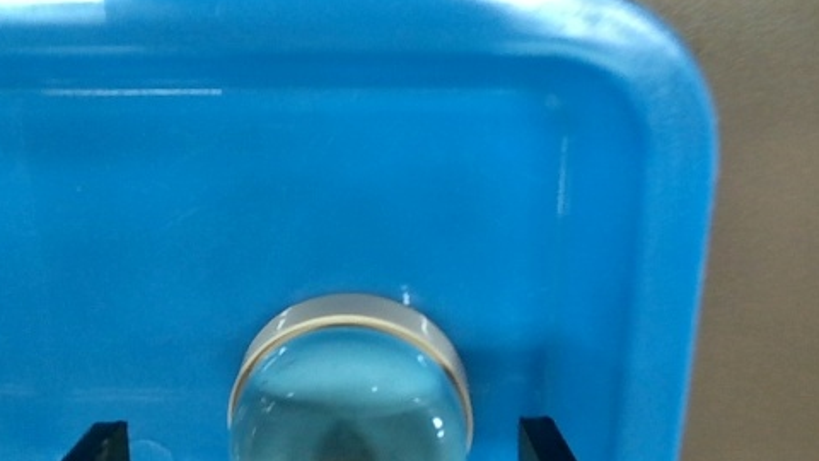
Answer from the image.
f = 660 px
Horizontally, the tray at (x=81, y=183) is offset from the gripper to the left.
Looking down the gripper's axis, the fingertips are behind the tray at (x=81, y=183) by 0.014 metres.
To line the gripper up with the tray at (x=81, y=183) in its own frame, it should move 0.063 metres to the left and 0.060 metres up.
